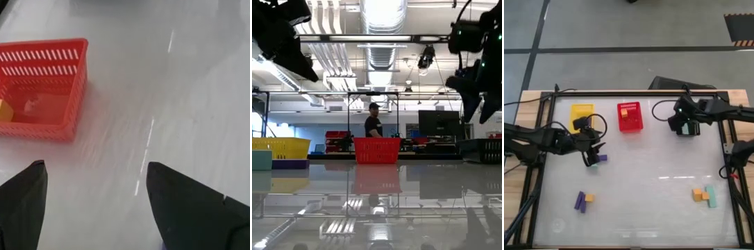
Input: Does the glossy white counter near x=205, y=81 or the point at x=82, y=201 sit farther from the camera?
Output: glossy white counter near x=205, y=81
Input: Work out which of the point at x=44, y=221 and the point at x=170, y=214 is closer to the camera.
Output: point at x=170, y=214
Input: Under 60 cm from the camera, the point at x=141, y=147? Yes or no?
Output: Yes
Input: the depth at the point at x=30, y=57 in cm?
Output: 31.6
Input: What's the as-the-crow-flies distance from the glossy white counter near x=205, y=81 to the point at x=44, y=221 in cm?
Output: 22.5
Input: How far back from the lens is the point at x=121, y=113 in cm?
Output: 30.8
Input: Work out how far the point at x=156, y=67 is from the camera's viewpoint. Report lengths in cm.
Output: 33.1
